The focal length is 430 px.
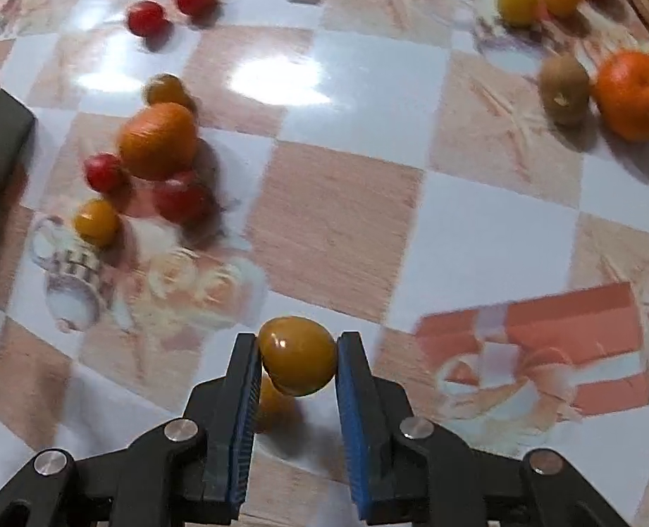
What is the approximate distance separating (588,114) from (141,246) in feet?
0.70

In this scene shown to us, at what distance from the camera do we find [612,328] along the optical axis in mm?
141

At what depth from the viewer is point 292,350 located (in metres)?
0.11

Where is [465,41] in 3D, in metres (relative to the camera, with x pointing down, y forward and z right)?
(-0.102, 0.176, 0.067)

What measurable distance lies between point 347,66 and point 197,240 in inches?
4.10

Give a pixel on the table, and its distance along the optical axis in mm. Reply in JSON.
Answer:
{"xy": [280, 82], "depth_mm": 190}

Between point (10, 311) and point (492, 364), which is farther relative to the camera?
point (10, 311)

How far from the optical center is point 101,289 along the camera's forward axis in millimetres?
187

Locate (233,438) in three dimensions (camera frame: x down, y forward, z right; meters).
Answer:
(0.032, 0.074, -0.016)

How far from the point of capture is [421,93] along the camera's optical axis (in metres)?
0.17

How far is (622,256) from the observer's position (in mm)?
145

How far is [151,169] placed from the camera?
0.17 metres

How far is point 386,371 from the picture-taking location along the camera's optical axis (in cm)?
15.7

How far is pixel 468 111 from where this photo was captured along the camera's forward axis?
16.9 cm

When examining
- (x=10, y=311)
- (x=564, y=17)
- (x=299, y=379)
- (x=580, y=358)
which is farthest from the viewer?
(x=10, y=311)

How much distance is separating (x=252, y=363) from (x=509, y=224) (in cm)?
11.2

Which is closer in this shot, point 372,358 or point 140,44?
point 372,358

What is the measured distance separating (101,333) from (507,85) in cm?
21.8
